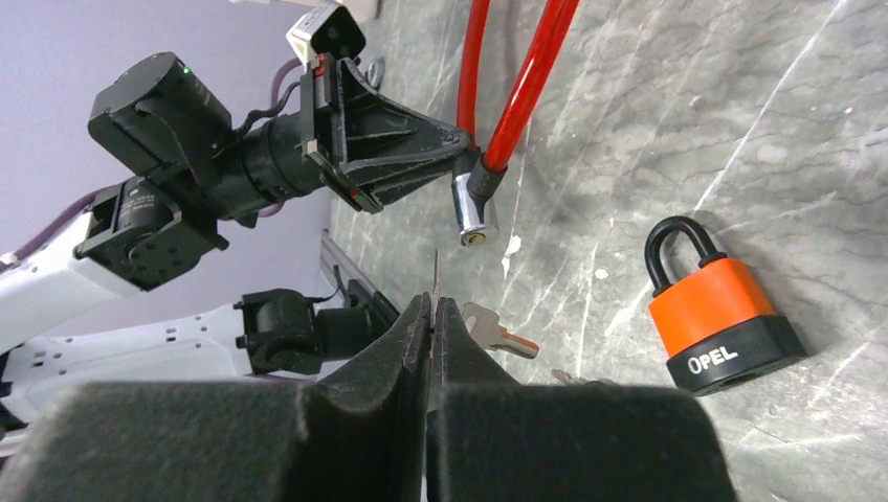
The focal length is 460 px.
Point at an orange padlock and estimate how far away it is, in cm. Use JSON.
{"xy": [732, 342], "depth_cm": 16.1}
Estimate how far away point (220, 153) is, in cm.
31.4
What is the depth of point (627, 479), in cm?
2.9
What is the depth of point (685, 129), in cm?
20.2
